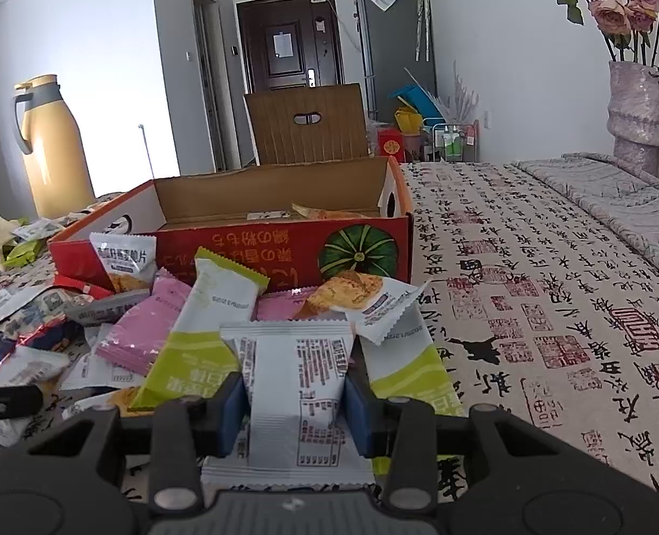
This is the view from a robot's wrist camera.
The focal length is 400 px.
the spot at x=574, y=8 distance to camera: 20.1 in.
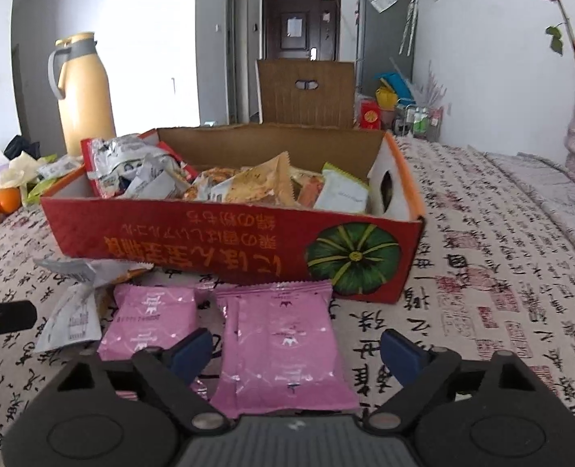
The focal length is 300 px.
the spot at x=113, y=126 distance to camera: 25.0 in.
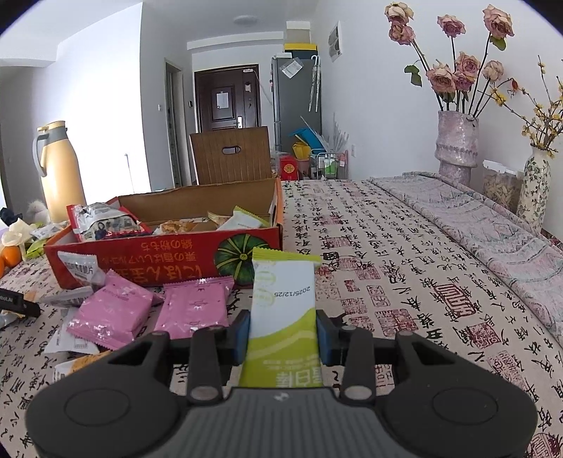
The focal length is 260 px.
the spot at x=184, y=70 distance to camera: 131.6 in.
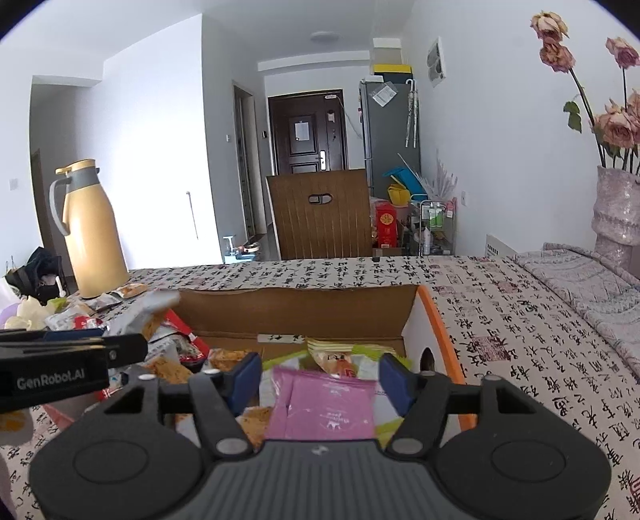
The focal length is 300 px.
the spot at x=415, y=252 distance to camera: 80.1 in.
